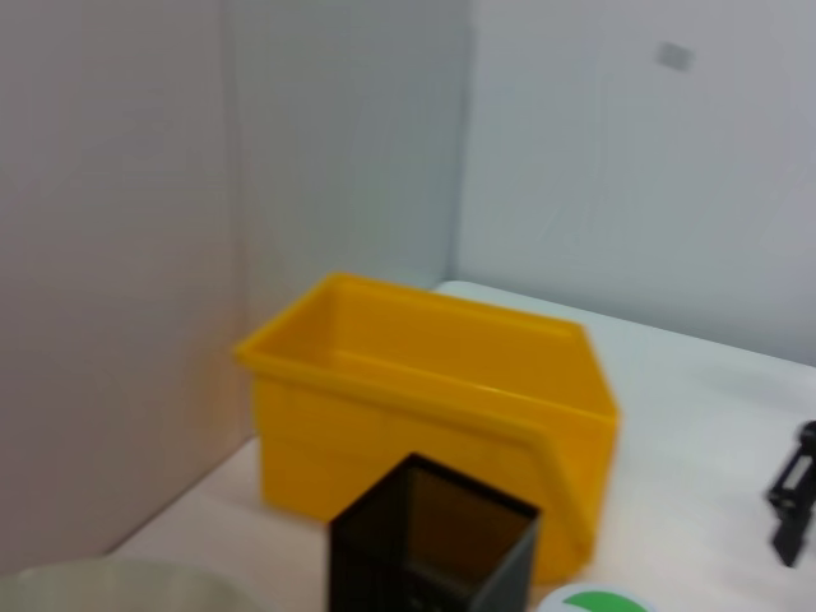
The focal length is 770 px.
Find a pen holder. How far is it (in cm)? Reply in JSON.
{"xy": [434, 536], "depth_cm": 40.4}
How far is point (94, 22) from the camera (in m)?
0.368
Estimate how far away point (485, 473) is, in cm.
43.5
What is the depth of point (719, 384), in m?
0.711
